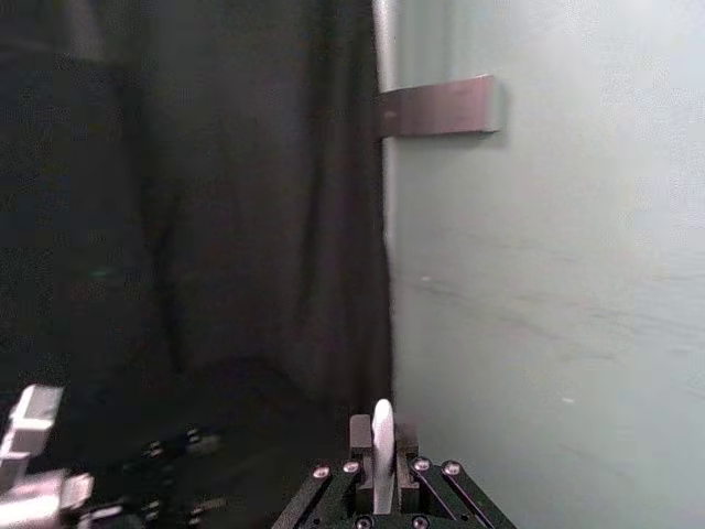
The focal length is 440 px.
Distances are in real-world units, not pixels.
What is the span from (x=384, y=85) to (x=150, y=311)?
666 millimetres

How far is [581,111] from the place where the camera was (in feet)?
2.07

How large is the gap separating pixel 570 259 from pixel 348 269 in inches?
18.50

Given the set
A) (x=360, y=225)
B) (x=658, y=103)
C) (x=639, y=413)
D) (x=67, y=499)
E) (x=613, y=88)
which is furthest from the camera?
(x=360, y=225)

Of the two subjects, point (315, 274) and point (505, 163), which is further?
point (315, 274)

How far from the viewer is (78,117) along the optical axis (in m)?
0.73

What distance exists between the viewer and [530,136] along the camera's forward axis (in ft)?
2.28

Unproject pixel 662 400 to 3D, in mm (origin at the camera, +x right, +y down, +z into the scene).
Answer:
(448, 195, 620)

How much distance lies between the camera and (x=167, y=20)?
76.2 cm

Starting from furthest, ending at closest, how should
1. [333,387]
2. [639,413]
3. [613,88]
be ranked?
[333,387] > [639,413] > [613,88]

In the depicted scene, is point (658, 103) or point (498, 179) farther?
point (498, 179)

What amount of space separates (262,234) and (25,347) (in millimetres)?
481

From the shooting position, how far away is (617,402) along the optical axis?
26.37 inches

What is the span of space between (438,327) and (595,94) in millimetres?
522

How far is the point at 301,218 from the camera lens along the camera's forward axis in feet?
3.11

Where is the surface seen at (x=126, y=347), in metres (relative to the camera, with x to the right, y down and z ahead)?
(-0.455, 0.166, 0.869)

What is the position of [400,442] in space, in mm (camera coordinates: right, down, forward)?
(16, 60, 147)

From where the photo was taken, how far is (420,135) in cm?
82.7

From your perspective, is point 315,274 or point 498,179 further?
point 315,274

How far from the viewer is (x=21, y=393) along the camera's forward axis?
31.65 inches

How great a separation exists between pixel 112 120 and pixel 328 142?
0.41 meters

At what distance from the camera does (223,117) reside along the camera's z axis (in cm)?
83.6

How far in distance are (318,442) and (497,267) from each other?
0.44m
